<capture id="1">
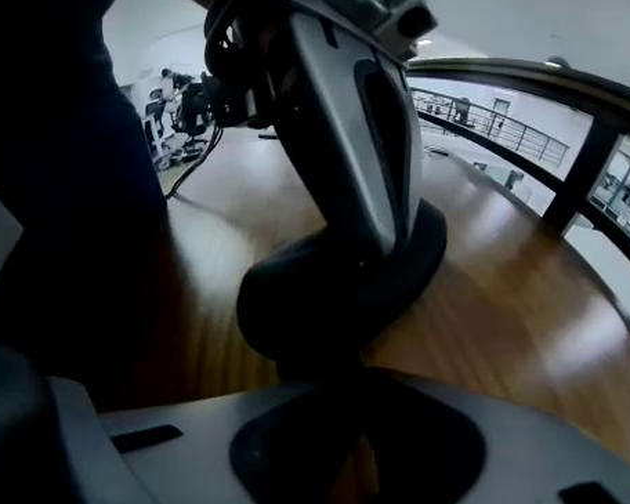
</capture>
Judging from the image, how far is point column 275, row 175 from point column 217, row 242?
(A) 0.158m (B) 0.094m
A
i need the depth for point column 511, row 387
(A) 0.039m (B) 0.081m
B
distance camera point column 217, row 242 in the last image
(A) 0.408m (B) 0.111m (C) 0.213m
C
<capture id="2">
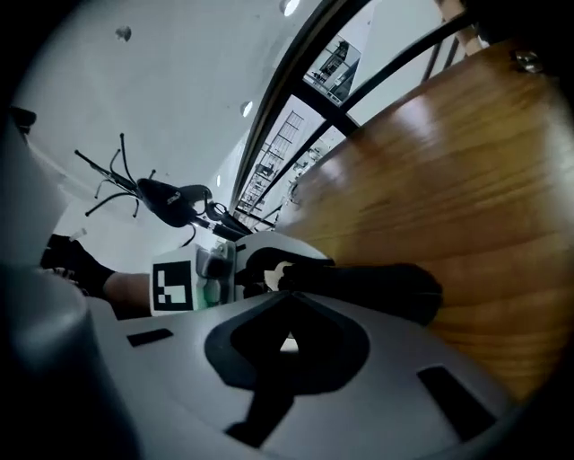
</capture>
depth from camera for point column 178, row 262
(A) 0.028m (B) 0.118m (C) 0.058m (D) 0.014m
B
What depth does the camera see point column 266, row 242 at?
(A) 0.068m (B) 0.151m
B
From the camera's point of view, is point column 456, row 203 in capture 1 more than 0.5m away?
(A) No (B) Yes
A
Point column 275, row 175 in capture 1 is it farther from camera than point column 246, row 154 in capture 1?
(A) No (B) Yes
A
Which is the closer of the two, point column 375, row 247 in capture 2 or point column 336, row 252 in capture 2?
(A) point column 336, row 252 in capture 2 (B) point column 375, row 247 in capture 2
B
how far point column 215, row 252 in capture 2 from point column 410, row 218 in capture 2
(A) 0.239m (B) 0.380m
A
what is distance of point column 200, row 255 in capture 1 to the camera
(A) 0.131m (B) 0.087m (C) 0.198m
C
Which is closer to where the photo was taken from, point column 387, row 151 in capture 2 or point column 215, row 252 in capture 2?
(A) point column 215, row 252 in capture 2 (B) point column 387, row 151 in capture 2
A
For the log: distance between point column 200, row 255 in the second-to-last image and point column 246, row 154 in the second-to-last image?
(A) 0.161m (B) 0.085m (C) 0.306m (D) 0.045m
C
